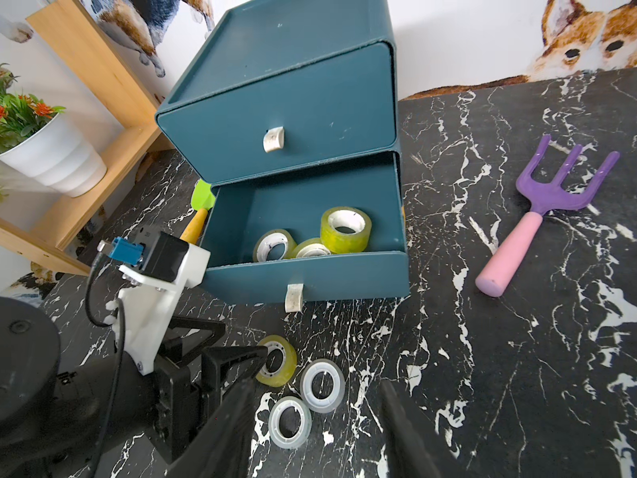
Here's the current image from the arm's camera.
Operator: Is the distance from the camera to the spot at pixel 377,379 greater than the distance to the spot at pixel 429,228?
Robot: nope
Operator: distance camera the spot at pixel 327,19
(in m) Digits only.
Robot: 0.212
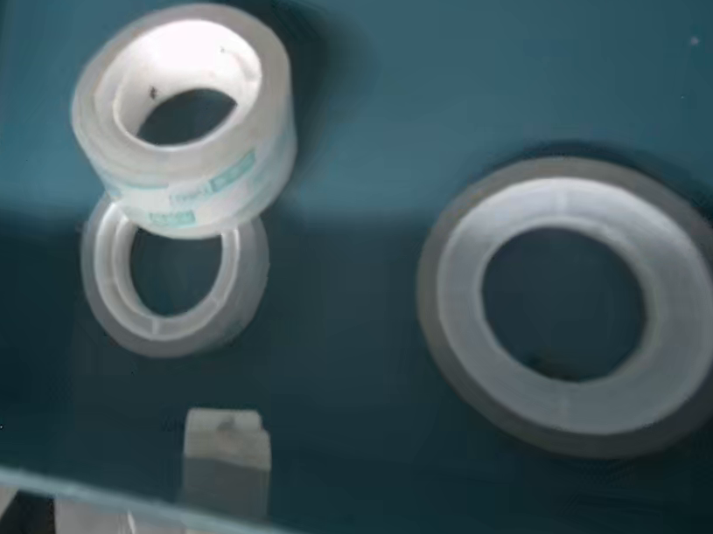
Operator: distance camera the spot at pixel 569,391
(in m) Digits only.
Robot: 0.125
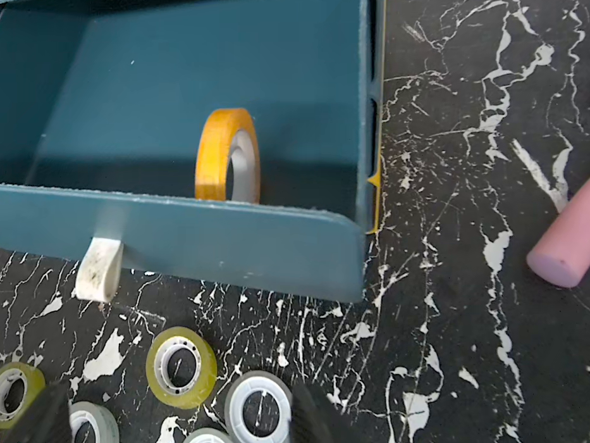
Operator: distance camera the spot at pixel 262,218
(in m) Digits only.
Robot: 0.113
